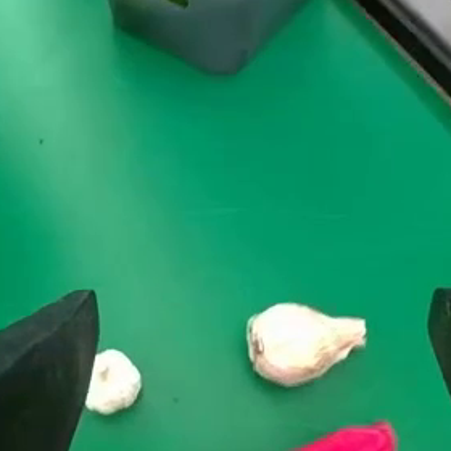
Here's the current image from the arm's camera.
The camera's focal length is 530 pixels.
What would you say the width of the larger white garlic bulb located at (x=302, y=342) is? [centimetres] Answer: 3.9
